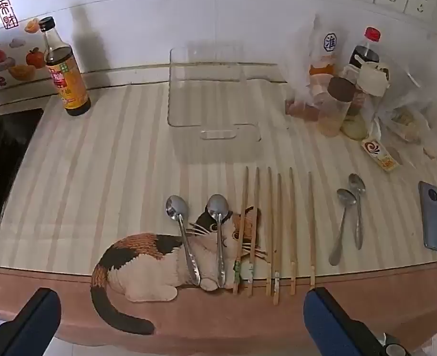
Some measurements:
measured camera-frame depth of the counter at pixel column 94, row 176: 52.8 centimetres.
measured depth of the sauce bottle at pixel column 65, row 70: 52.0 centimetres.
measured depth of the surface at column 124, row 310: 39.2 centimetres.
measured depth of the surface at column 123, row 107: 63.1 centimetres.
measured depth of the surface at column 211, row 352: 43.6 centimetres.
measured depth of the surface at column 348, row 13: 54.3 centimetres.
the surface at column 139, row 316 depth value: 38.9 centimetres.
